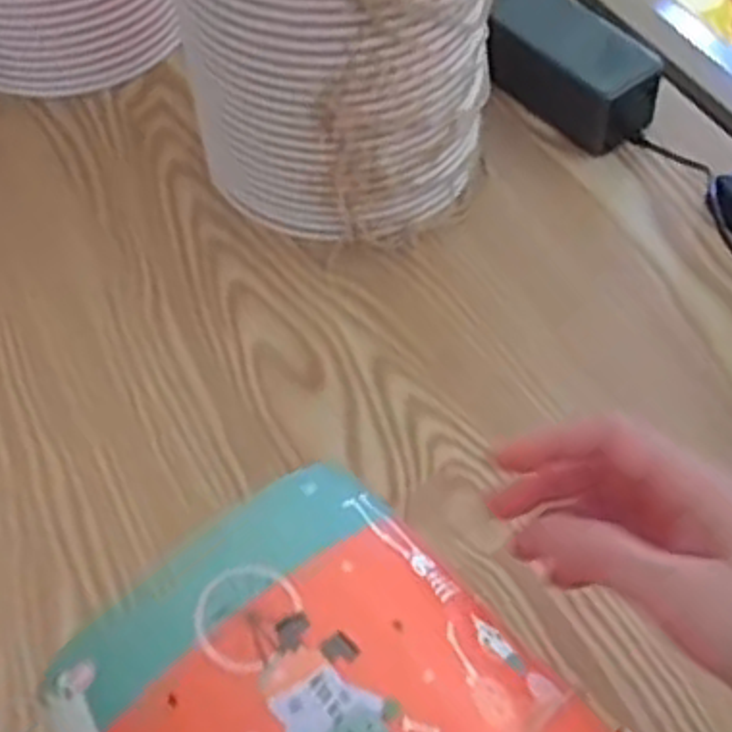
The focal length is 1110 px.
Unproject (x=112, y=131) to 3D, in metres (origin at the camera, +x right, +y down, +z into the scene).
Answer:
(-0.157, -0.146, 0.707)

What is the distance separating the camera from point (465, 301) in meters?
0.61

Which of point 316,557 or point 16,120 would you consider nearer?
point 316,557

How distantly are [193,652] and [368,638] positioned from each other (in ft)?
0.17

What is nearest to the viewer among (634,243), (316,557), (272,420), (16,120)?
(316,557)

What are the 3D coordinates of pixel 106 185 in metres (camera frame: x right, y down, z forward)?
(-0.153, -0.107, 0.677)

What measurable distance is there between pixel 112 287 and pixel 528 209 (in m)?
0.24

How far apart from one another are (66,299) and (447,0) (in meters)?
0.26

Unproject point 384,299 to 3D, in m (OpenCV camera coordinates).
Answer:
(0.010, -0.037, 0.616)

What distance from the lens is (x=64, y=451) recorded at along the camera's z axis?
0.56 metres

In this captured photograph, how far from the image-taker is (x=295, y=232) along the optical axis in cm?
64.7

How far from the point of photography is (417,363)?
0.59 metres

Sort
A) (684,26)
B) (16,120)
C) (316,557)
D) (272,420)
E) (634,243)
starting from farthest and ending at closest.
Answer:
(684,26) → (16,120) → (634,243) → (272,420) → (316,557)

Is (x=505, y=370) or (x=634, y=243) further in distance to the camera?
(x=634, y=243)

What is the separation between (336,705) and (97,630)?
0.08 m

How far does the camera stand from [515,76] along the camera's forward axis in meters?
0.70

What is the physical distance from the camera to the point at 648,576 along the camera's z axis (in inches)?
13.68

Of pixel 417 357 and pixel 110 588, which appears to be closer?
pixel 110 588

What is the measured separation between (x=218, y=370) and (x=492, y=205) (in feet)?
0.62

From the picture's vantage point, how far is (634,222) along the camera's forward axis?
2.139 feet

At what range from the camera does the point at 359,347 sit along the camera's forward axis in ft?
1.97

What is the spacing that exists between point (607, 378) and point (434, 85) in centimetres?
17.7

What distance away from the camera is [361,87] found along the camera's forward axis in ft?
1.81
